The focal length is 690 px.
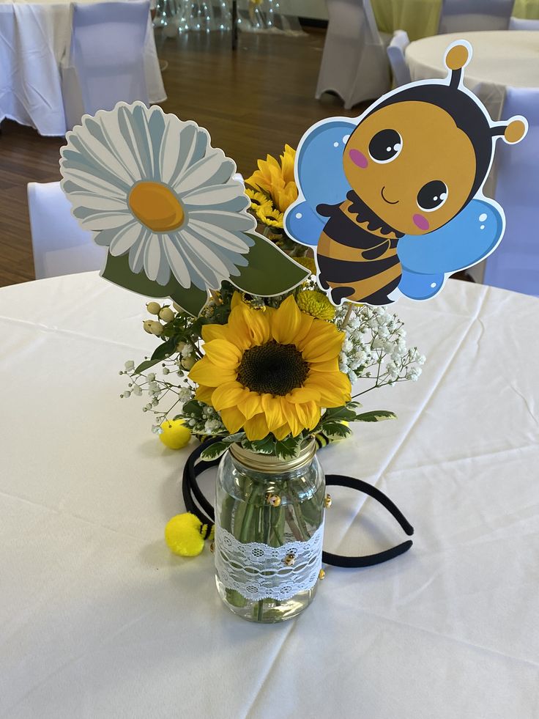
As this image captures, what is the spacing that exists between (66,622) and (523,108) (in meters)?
1.97

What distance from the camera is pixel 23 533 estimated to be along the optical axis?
91 cm

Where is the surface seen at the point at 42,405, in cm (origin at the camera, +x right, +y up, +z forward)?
(-38, -8, 114)

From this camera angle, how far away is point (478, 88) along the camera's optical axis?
2.82 meters

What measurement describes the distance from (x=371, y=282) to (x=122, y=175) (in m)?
0.25

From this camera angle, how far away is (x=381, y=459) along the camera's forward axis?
1053 millimetres

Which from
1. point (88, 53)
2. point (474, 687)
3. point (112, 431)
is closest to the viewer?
point (474, 687)

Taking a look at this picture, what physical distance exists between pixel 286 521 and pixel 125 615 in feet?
0.77

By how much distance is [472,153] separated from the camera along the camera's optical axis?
59cm

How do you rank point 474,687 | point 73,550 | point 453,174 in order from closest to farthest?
point 453,174
point 474,687
point 73,550

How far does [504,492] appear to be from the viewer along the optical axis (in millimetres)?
993

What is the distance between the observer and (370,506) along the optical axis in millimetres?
973

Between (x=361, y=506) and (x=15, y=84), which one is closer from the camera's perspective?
(x=361, y=506)

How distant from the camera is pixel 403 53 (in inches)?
129

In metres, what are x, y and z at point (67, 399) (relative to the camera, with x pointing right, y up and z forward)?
(-0.34, -0.07, 1.15)

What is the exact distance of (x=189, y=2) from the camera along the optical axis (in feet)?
25.4

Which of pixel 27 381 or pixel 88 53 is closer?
pixel 27 381

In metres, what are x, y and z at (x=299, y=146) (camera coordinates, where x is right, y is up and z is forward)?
(0.03, 0.19, 0.63)

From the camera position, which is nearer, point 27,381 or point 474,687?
point 474,687

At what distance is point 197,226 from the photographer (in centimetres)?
63

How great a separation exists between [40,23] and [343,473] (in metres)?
4.07

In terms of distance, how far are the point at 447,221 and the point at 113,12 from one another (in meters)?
4.01

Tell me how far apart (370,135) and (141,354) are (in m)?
0.77
